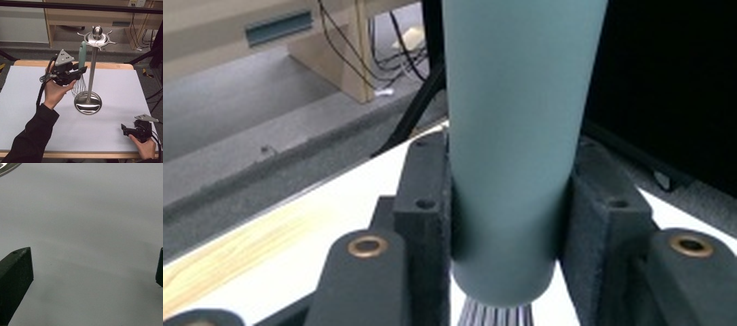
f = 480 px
The z-distance from the camera to pixel (365, 121) is 1.7 meters.
Comparing pixel (698, 145) with pixel (172, 160), the nearer to the camera is pixel (698, 145).
The depth gap between pixel (624, 132) and the farther pixel (197, 180) is 0.5 meters.
Pixel (236, 156) appears at a camera distance of 1.6 meters.
Pixel (702, 123) lies at roughly 0.8 meters from the camera.
The Euclidean distance from pixel (236, 156) to pixel (702, 123) measures 1.4 meters.
The actual distance between pixel (624, 132) and pixel (365, 121) is close to 1.0 meters.
